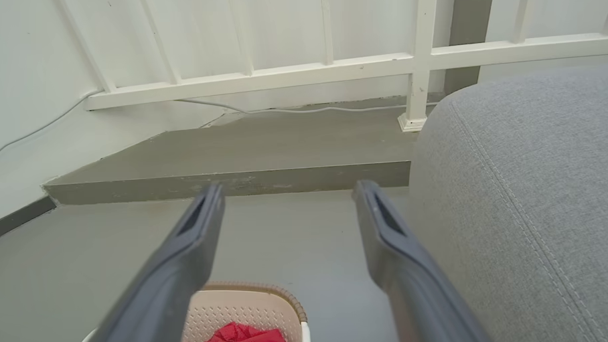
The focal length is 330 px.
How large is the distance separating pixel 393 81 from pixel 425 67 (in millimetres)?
238

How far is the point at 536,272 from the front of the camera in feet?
0.82

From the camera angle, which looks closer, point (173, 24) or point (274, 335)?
point (274, 335)

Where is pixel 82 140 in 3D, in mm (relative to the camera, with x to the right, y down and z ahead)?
(-625, -87, 871)

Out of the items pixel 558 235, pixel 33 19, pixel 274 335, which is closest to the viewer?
pixel 558 235

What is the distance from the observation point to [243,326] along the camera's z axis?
0.50 m

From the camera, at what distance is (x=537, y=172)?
0.30 m

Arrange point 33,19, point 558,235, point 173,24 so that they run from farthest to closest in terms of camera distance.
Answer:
point 173,24 → point 33,19 → point 558,235

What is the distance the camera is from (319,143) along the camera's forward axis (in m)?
0.85

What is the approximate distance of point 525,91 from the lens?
15.50 inches

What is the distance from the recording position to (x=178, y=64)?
0.97 meters

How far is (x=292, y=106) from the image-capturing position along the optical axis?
1049mm

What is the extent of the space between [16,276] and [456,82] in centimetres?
122.6

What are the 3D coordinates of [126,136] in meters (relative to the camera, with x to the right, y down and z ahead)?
(-0.539, -0.106, 0.954)

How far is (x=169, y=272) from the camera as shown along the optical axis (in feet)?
0.24

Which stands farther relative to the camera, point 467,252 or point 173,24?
point 173,24

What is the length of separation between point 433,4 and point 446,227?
51.9 cm

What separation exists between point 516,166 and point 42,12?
968 millimetres

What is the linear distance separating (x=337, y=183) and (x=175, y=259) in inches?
28.55

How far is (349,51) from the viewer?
3.232 ft

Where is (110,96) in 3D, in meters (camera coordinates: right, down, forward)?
(-0.512, -0.198, 0.824)

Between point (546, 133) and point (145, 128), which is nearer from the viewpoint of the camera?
point (546, 133)

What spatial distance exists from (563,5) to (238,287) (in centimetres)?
86.9
